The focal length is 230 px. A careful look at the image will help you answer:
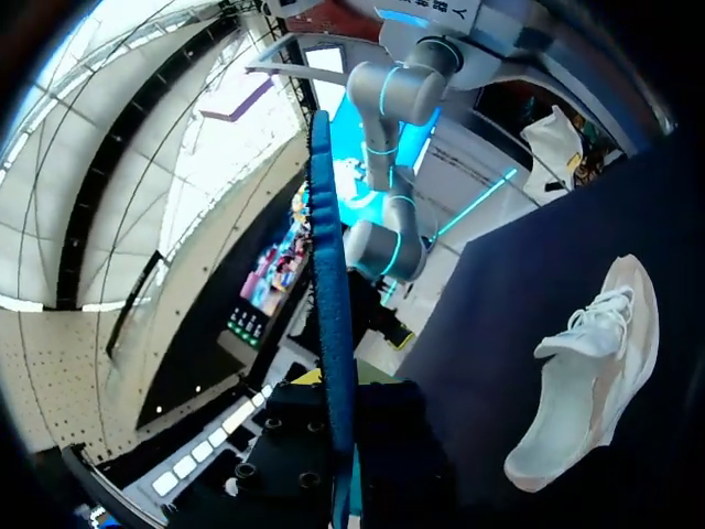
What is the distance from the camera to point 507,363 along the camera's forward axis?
35.0cm

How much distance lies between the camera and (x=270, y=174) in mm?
5312

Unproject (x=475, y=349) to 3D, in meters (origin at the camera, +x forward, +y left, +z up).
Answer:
(0.496, -0.311, -0.198)

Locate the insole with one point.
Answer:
(331, 320)

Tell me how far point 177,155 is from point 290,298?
5.277 metres

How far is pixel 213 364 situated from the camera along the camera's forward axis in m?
5.598

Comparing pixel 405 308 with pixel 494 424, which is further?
pixel 405 308

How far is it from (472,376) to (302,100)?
5.815 meters

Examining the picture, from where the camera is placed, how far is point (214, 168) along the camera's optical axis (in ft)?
13.702

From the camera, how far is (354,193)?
155.8 cm

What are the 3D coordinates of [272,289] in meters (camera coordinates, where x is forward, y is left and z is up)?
(6.760, 2.331, -0.580)

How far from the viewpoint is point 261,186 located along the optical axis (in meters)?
5.308

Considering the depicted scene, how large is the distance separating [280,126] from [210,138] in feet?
5.515

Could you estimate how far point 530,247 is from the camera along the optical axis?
454 mm

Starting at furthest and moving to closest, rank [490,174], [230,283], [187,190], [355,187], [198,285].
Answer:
[230,283]
[198,285]
[187,190]
[490,174]
[355,187]

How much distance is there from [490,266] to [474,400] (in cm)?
43.5

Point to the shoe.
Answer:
[590,374]

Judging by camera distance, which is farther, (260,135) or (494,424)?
(260,135)

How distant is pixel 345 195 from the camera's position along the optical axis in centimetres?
158.8
